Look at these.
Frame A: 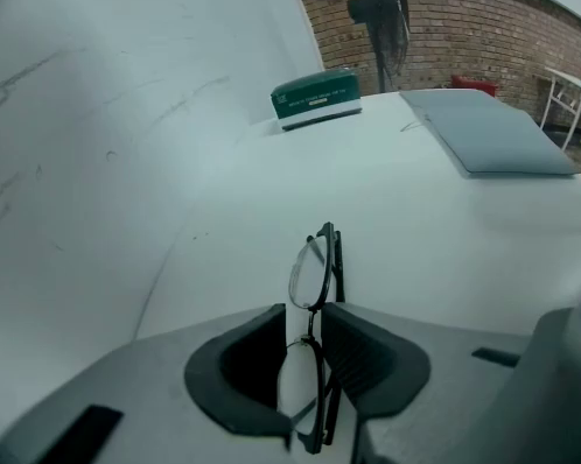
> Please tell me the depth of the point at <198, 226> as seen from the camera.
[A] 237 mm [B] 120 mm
A
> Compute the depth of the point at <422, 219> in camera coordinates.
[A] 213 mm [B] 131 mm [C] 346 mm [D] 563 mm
B
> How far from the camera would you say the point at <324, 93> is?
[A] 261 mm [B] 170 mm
A
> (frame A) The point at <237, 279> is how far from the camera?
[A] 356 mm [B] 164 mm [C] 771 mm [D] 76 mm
B
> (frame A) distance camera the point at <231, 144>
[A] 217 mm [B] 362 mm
B
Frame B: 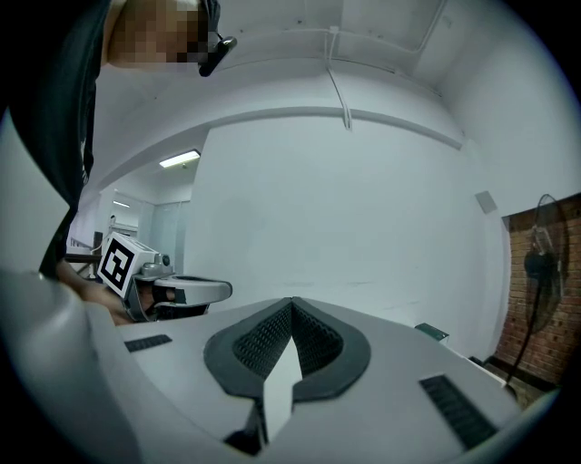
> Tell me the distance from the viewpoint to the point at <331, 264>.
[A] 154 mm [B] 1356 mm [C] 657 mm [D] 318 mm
C
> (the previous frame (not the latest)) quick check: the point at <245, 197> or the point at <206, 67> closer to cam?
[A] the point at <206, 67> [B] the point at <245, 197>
B
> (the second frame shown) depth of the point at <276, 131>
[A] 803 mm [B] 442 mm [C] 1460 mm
A
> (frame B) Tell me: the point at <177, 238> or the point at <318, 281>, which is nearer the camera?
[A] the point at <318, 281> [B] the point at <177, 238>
A
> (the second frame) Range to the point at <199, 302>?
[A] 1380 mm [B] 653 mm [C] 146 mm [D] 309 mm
C
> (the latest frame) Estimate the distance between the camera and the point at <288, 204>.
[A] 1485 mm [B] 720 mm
B
